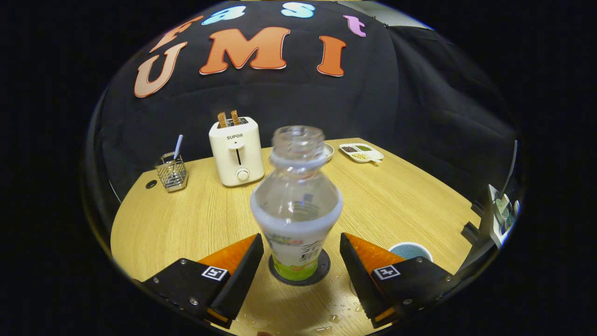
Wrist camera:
(1) I'm trying to figure out if the single blue-checked handle at pixel x=177, y=147 or the light wooden table at pixel x=186, y=223 is closer to the camera. Which?
Solution: light wooden table
(2) Seen from the camera, which is farther off, the surface at x=231, y=231 or the surface at x=378, y=85?
Solution: surface at x=378, y=85
(3) What distance is the surface at x=270, y=216 from the camera at? Report lengths in inches. Number only.
Solution: 3.4
(4) How far away does the surface at x=376, y=104 sit from the point where this was shot? Report lengths in inches. Number only.
Solution: 31.3
(5) Tell me if the surface at x=326, y=126 is nearer to the camera than 13 inches.
Solution: Nope.
(6) Find the distance between the light wooden table at pixel x=186, y=223 and the single blue-checked handle at pixel x=177, y=147. Report lengths in inches. Number only.
Solution: 10.4
